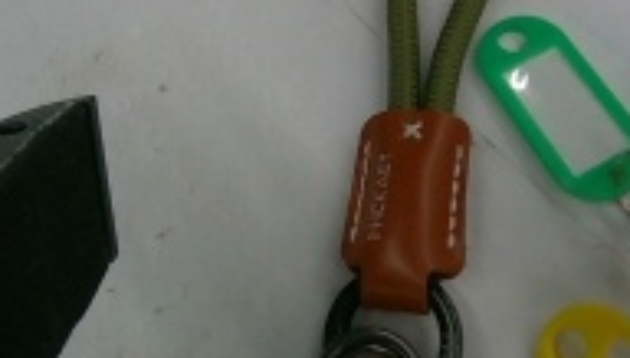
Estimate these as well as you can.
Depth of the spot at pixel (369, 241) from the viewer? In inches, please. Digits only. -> 5.6
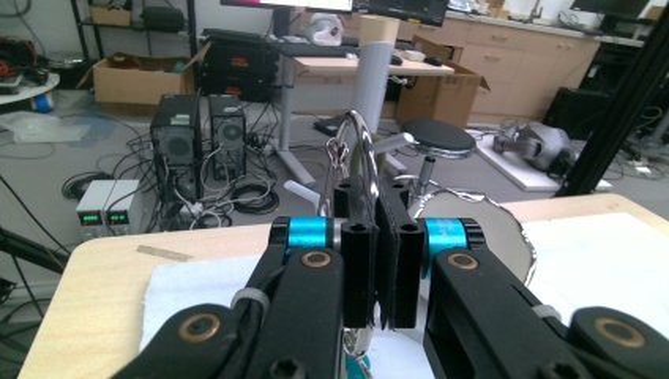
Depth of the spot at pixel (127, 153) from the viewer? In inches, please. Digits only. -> 72.0
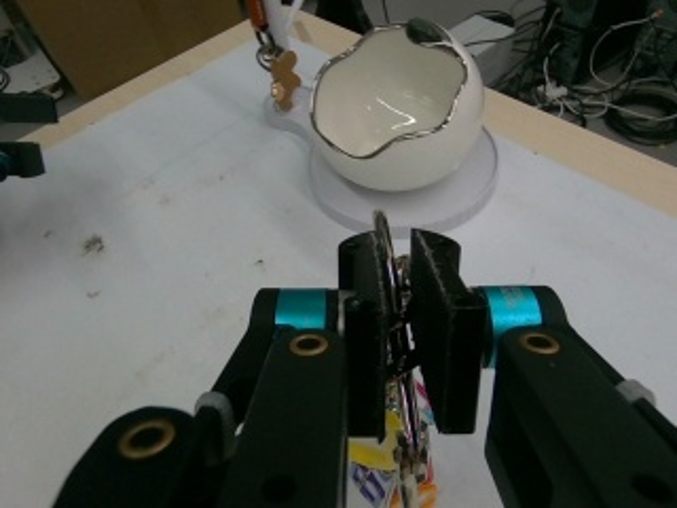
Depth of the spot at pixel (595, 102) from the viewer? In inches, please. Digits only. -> 54.9
